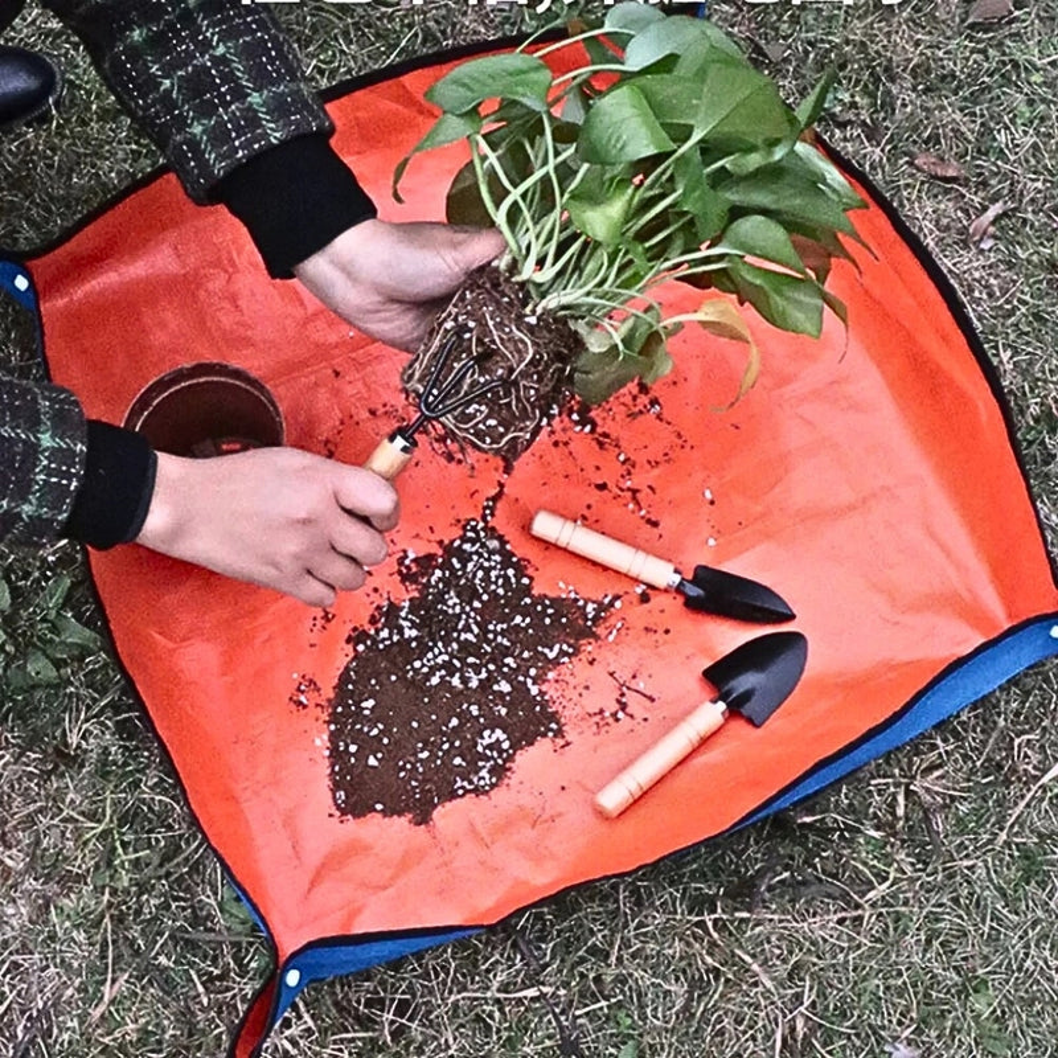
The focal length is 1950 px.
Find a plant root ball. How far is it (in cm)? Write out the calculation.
Pixel: (497, 360)
Endpoints: (495, 265), (495, 452)
Apparent size = 452 − 265 = 187 px
True size ≈ 10.7 cm
Distance = focal length × true size ÷ apparent size = 1950 × 10.7 ÷ 187 = 111.6 cm
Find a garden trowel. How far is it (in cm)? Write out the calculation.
Pixel: (667, 574)
Endpoints: (532, 524), (791, 619)
Apparent size = √((791 − 532)² + (619 − 524)²) = 276 px
True size ≈ 18.3 cm
Distance = focal length × true size ÷ apparent size = 1950 × 18.3 ÷ 276 = 129.3 cm
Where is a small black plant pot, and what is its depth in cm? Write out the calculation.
Pixel: (206, 411)
Endpoints: (128, 410), (282, 414)
Apparent size = √((282 − 128)² + (414 − 410)²) = 154 px
True size ≈ 10.0 cm
Distance = focal length × true size ÷ apparent size = 1950 × 10.0 ÷ 154 = 126.6 cm
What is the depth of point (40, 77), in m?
1.33
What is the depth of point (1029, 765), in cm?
136.4
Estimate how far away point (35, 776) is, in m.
1.35
